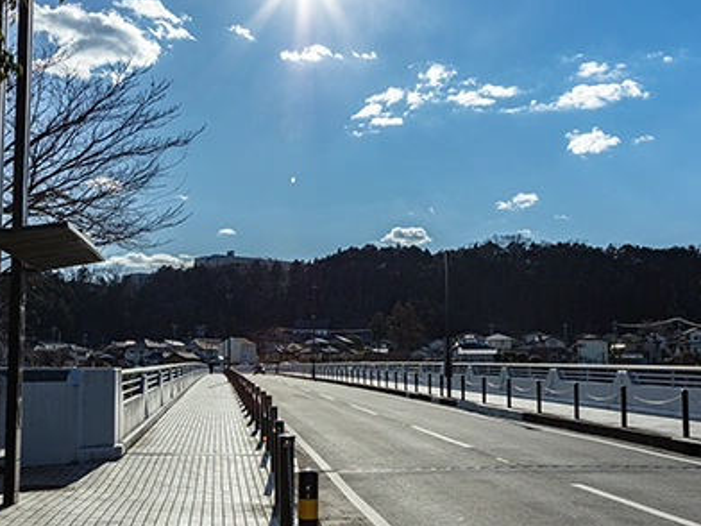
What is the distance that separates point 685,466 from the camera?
13.4 meters

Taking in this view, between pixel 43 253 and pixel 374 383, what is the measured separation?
38413 mm

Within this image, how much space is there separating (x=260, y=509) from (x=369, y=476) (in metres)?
3.46

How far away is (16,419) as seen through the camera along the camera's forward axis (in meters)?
8.68

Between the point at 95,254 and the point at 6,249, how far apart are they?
985 mm

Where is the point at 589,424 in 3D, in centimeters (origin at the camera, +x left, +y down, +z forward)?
(-530, 364, 1892)

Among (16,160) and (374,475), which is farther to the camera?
(374,475)

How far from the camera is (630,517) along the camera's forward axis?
29.3ft

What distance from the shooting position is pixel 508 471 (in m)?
12.5

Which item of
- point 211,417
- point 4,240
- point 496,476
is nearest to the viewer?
point 4,240

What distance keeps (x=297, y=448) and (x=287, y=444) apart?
8.40m

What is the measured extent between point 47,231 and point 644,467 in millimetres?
9800

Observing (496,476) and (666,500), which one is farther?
(496,476)

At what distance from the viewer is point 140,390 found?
684 inches

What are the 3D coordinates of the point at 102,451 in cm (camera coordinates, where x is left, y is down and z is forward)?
(386, 294, 1254)

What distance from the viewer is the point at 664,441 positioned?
15861 millimetres

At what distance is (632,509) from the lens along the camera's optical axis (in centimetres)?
948

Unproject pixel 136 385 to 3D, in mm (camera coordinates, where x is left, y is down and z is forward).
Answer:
(4531, 2597, 17177)

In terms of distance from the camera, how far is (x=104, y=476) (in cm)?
1084

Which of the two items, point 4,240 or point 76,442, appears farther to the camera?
point 76,442

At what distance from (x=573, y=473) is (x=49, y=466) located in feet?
25.3

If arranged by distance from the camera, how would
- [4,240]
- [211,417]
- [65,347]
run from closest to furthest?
[4,240]
[211,417]
[65,347]

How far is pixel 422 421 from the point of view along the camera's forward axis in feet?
72.4
